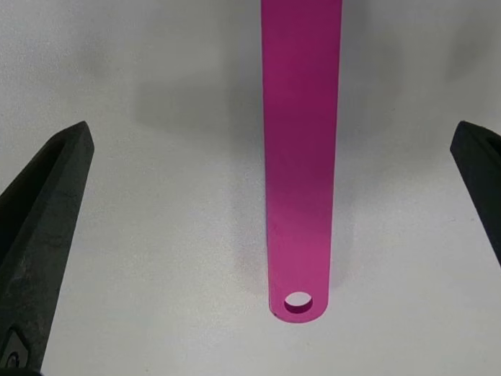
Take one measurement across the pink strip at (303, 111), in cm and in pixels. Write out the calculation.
Actual span ≈ 2.0 cm
Edge pixels: (263, 111), (337, 111)
Span in the image = 337 - 263 = 74 px
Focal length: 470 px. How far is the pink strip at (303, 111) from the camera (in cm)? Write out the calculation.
Distance from the camera = focal length × actual span / span in the image = 470 × 2.0 / 74 = 12.7 cm
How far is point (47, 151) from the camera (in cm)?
10.6
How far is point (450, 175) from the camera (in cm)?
14.7
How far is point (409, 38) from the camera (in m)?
0.129
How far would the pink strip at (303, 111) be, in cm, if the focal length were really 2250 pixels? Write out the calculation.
Distance from the camera = focal length × actual span / span in the image = 2250 × 2.0 / 74 = 60.8 cm
